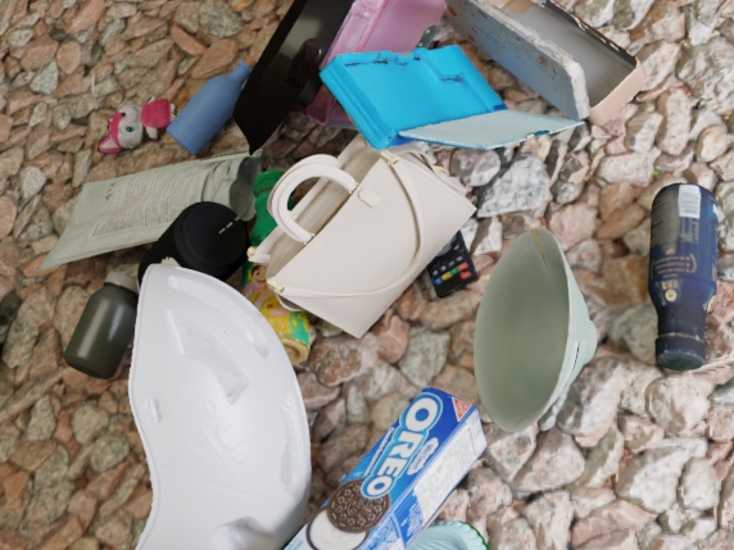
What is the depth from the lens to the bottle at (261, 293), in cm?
120.5
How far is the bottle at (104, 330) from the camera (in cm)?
128.2
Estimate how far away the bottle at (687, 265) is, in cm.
99.1
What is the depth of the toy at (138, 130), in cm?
144.4
